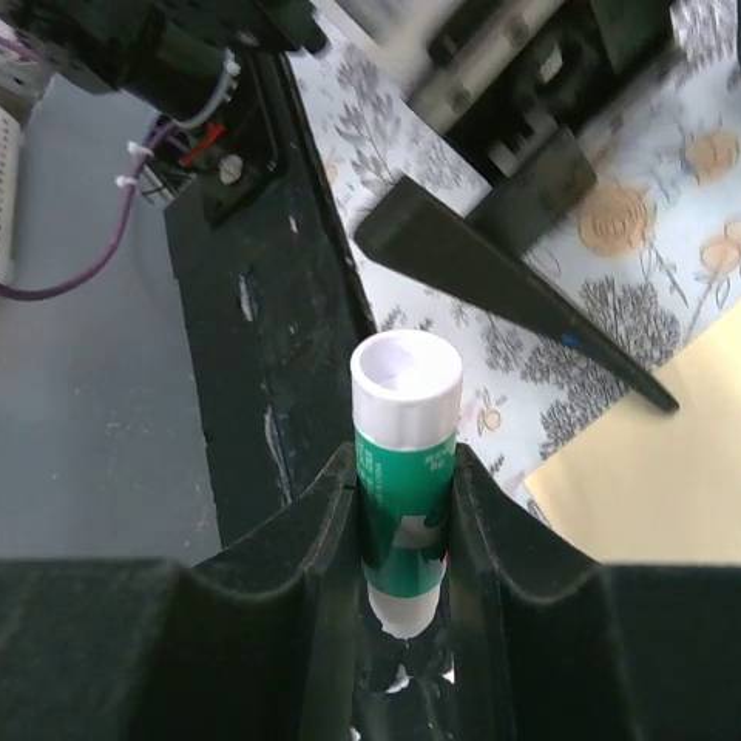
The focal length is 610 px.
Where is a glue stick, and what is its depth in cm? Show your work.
Position in the image: (405, 369)
Opposite edges: (360, 483), (450, 483)
Size in the image = 450 − 360 = 90 px
Actual size ≈ 1.7 cm
Distance = focal length × actual size / size in the image = 610 × 1.7 / 90 = 11.5 cm
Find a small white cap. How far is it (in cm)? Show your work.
Position in the image: (405, 616)
Opposite edges: (374, 612), (436, 612)
Size in the image = 436 − 374 = 62 px
Actual size ≈ 1.5 cm
Distance = focal length × actual size / size in the image = 610 × 1.5 / 62 = 14.8 cm
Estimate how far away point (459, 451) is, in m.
0.139
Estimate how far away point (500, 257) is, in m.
0.166
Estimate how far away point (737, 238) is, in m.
0.205
